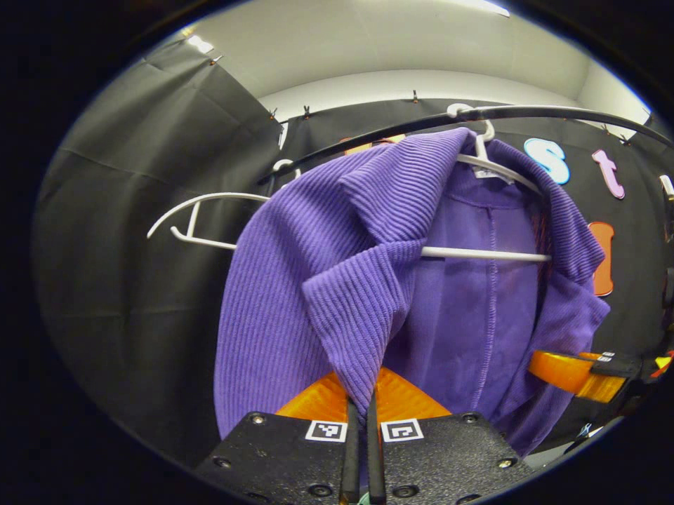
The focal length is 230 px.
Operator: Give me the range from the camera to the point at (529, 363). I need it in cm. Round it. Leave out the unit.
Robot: 13
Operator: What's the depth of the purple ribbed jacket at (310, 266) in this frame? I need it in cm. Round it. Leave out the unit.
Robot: 12
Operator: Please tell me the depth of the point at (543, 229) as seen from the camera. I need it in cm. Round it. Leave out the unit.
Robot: 15
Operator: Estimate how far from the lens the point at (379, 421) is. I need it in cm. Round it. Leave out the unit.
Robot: 7
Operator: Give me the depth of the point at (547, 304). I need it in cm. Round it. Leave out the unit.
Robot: 14
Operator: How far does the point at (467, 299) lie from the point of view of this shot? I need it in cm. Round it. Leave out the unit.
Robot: 16
